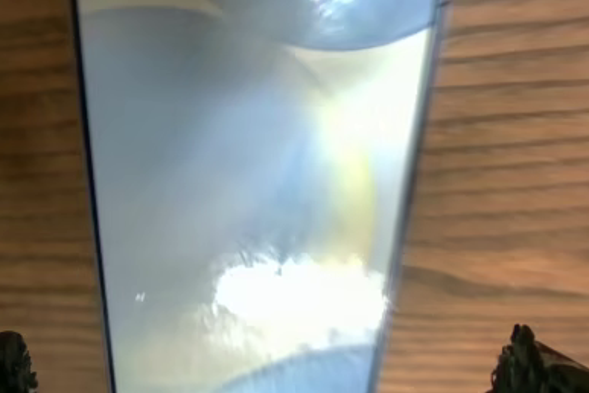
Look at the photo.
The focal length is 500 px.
Q: in the end effector's frame, how should the end effector translate to align with the phone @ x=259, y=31, in centimetres? Use signs: + is right and up. Answer: [-0.2, 5.7]
Estimate how much forward motion is left before the fingertips come level with the phone. Answer in centimetres. Answer: 3.3
